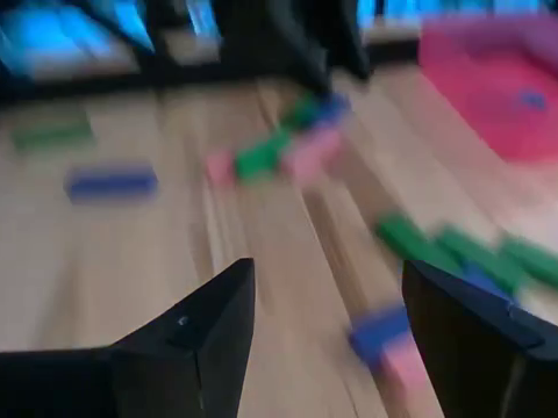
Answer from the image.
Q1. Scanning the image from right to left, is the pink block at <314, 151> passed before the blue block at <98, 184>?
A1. yes

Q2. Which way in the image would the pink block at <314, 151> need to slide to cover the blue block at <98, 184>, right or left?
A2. left

